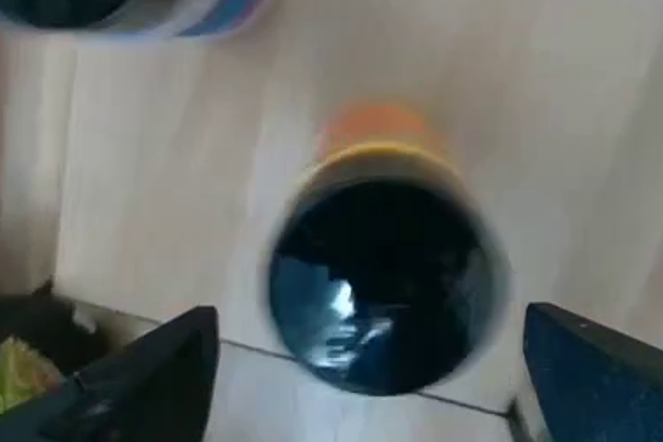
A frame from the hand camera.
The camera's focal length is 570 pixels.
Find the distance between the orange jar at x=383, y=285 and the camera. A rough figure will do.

Roughly 11 cm

